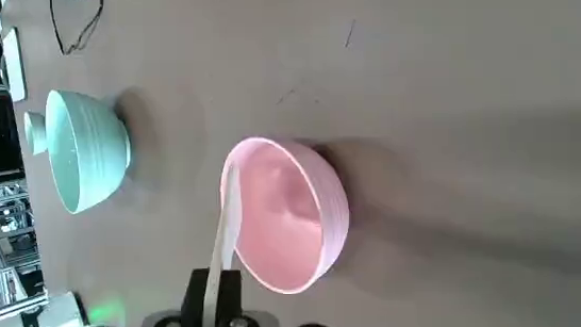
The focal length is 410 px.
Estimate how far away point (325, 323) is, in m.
0.360
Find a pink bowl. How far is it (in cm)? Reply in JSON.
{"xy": [284, 213], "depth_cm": 35.8}
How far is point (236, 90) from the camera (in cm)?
41.7
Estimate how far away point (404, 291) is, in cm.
28.8
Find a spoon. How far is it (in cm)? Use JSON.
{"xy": [222, 252], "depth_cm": 15.9}
